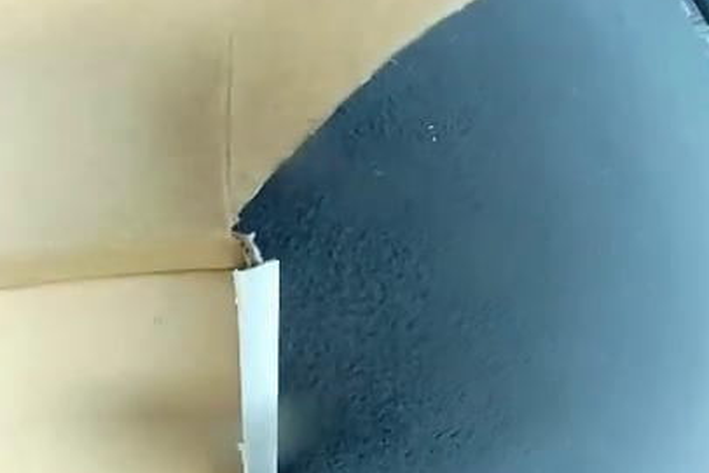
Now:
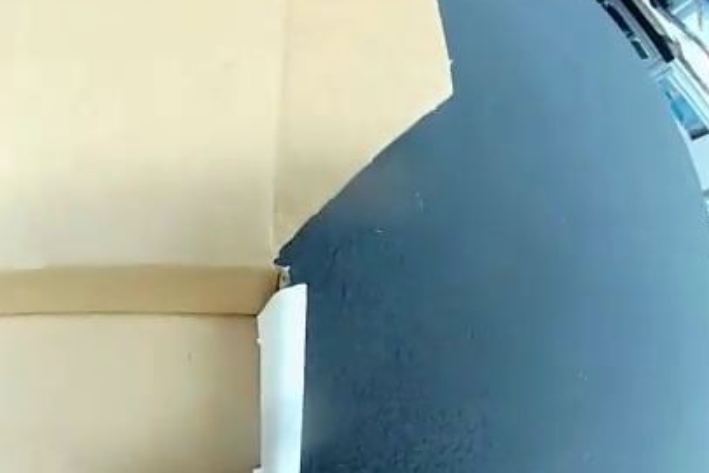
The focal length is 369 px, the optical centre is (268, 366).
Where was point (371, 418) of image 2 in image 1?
[357, 399]
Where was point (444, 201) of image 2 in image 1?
[456, 141]
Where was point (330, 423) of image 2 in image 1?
[310, 405]
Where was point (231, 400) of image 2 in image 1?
[197, 383]
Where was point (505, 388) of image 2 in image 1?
[516, 366]
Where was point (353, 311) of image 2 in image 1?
[338, 277]
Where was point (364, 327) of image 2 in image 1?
[351, 295]
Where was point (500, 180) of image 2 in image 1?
[525, 119]
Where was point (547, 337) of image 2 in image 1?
[568, 309]
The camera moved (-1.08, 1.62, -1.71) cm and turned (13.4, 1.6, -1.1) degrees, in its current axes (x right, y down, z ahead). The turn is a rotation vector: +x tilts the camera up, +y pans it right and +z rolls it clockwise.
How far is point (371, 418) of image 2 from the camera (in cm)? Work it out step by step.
Same point in image 1: (357, 399)
Lens distortion: small
Corrected for the turn = (357, 399) rotated by (-13.4, -1.6, 1.1) degrees = (349, 491)
Shift in y = 491 - 418 = 73 px
Pixels from centre = 491 - 366 = 125 px
Depth = (focal length * move down - pixels from centre * move ahead) / shift = (369 * 1.62 - 125 * (-1.71)) / 73 = (597.78 - (-213.75)) / 73 = 811.53 / 73 = 11.1 cm
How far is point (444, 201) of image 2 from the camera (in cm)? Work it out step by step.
Same point in image 1: (456, 141)
Lens distortion: too large to triangulate
Estimated depth ≈ 11.0 cm
